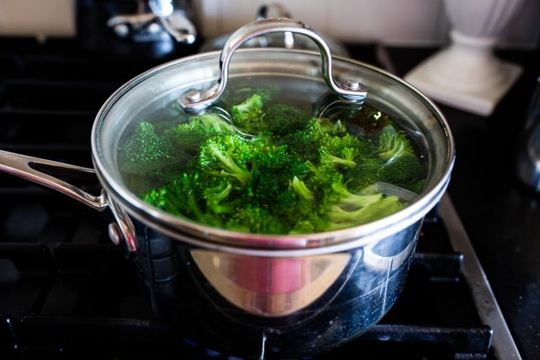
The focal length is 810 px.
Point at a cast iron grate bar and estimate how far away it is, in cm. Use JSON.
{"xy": [169, 340], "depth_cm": 51.1}
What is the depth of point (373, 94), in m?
0.54
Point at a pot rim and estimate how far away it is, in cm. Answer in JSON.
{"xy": [271, 241], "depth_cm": 40.8}
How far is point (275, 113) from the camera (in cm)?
53.9
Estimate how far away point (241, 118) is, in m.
0.53
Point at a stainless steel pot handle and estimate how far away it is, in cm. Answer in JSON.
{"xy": [260, 29], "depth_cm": 46.8}
